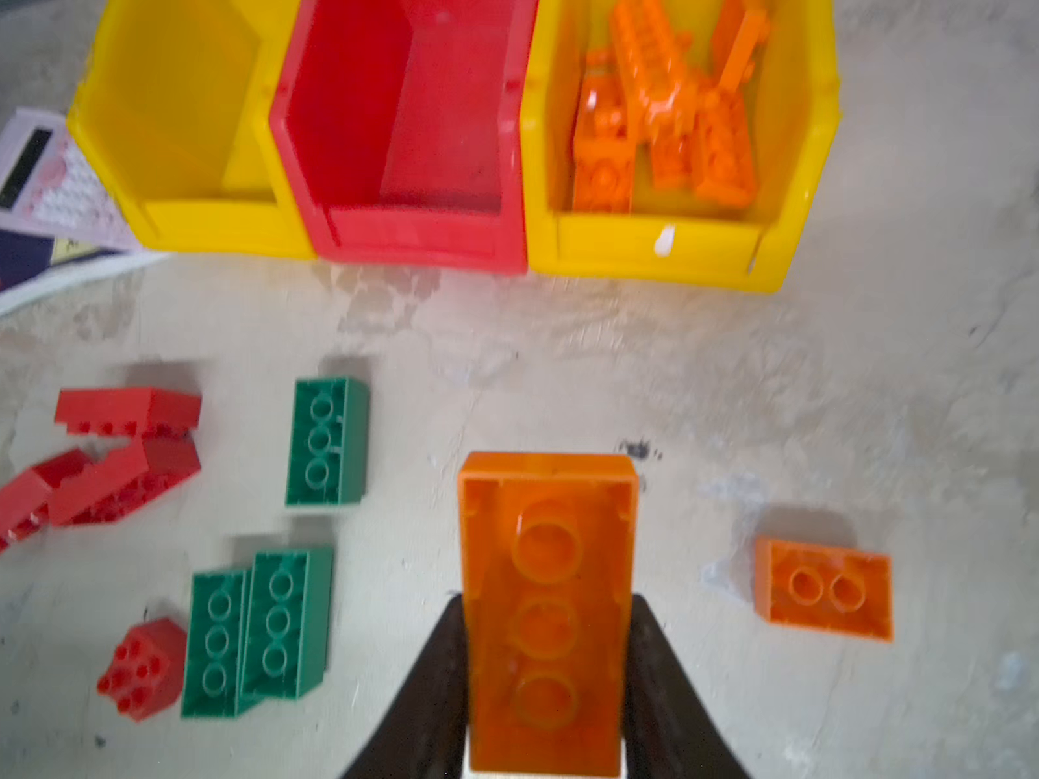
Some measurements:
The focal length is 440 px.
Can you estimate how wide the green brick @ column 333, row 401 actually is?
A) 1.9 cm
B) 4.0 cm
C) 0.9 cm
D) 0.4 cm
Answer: B)
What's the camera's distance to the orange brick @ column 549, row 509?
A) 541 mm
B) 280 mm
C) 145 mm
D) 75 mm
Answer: D)
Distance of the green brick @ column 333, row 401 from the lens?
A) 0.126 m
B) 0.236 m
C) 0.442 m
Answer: B)
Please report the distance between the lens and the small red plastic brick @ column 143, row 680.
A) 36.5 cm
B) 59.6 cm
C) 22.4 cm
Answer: C)
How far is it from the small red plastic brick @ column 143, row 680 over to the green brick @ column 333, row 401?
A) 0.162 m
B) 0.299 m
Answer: A)
